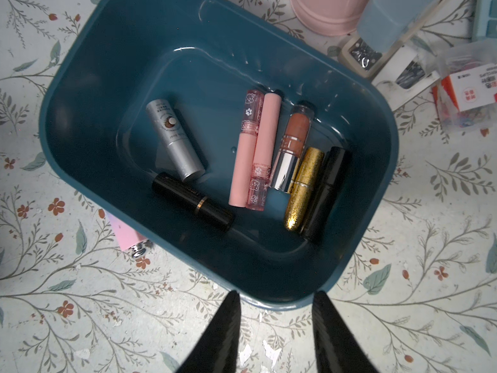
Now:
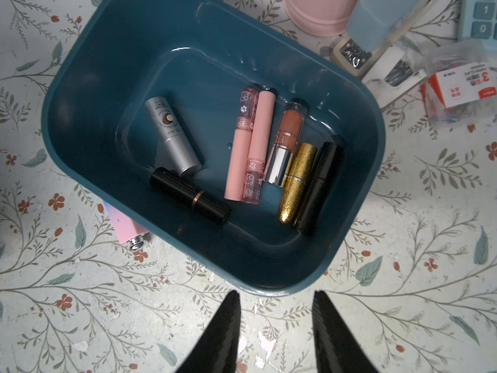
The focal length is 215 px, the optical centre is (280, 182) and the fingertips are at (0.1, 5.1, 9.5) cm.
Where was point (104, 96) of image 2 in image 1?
[104, 99]
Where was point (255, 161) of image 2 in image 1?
[260, 166]
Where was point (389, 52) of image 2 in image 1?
[400, 52]
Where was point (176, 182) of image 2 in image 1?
[179, 188]
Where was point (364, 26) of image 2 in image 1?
[376, 26]
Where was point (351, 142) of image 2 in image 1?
[361, 147]
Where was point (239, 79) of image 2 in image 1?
[243, 80]
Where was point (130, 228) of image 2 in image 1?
[131, 235]
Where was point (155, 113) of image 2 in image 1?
[157, 116]
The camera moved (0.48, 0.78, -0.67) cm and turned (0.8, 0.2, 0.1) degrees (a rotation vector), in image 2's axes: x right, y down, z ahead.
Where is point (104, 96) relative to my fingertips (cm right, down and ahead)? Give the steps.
Match in image 1: (104, 99)
Lens distortion: small
Corrected for the turn = (104, 99) rotated by (-0.8, -0.2, -0.1) degrees = (104, 103)
Parallax in y = 103 - 96 = 7 px, too small to triangulate
Depth ≈ 19.8 cm
Right of the camera ≈ -16.2 cm
Down from the camera ≈ -7.3 cm
Offset = (right, down, depth) - fingertips = (-16.2, -7.3, 19.8) - (0.1, 5.1, 9.5) = (-16.3, -12.4, 10.3) cm
Would closing now pinch that exact spot? no
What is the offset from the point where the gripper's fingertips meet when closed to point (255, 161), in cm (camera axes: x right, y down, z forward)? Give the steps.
Match in image 1: (260, 166)
Lens distortion: small
Corrected for the turn = (260, 166) rotated by (-0.8, -0.2, -0.1) degrees = (259, 169)
Parallax in y = 169 - 161 = 8 px, too small to triangulate
Depth ≈ 20.5 cm
Right of the camera = (x - centre x) · depth / focal length = (255 - 280) · 20.5 / 215 = -2.4 cm
Down from the camera = (y - centre y) · depth / focal length = (161 - 182) · 20.5 / 215 = -2.0 cm
Offset = (right, down, depth) - fingertips = (-2.4, -2.0, 20.5) - (0.1, 5.1, 9.5) = (-2.5, -7.1, 11.0) cm
Would closing now pinch that exact spot? no
